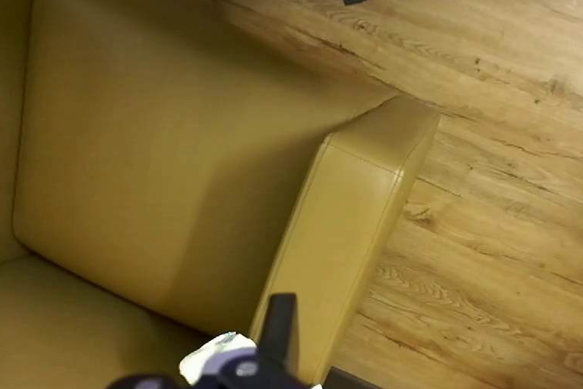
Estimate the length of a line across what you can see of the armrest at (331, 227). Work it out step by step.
Actual size ~ 11.1 cm
Endpoints: (294, 211), (380, 250)
Size in the image = sqrt((380 - 294)**2 + (250 - 211)**2) = 94 px
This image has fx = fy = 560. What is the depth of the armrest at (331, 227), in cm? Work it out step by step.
Depth = focal length * actual size / size in the image = 560 * 11.1 / 94 = 66.1 cm
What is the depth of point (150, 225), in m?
0.95
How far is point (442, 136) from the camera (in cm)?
126.1
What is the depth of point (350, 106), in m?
0.86
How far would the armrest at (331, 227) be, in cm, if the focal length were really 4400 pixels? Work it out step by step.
Depth = focal length * actual size / size in the image = 4400 * 11.1 / 94 = 519.6 cm
